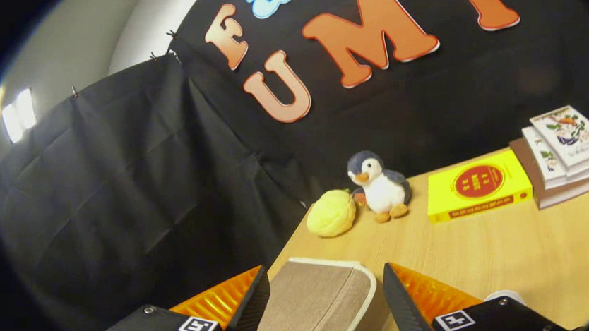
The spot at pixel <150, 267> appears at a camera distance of eighty-two centimetres.
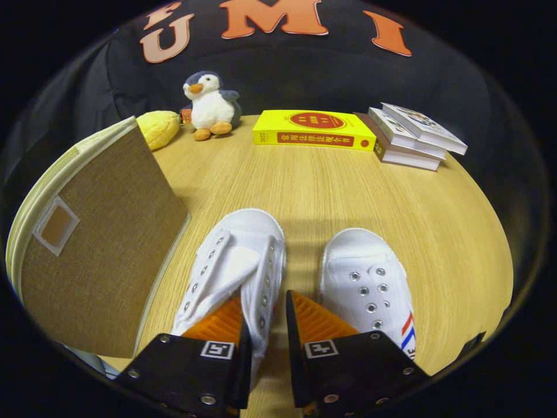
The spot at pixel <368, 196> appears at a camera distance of twenty-seven centimetres.
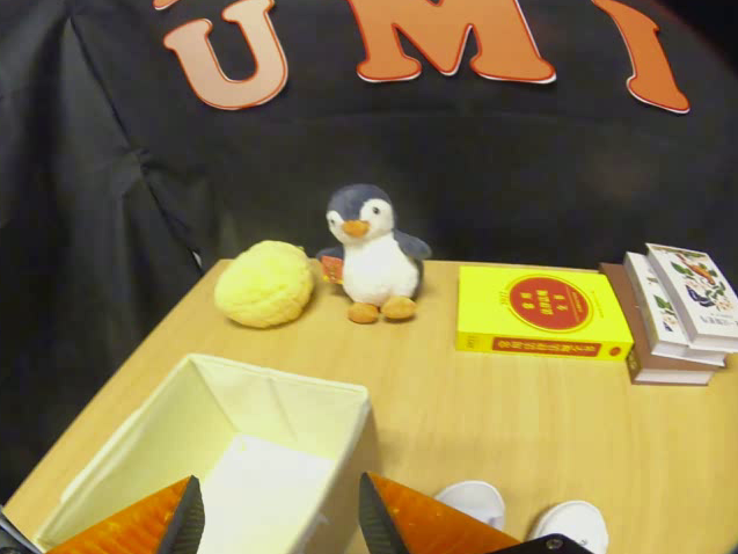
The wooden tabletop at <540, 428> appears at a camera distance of thirty-eight centimetres.
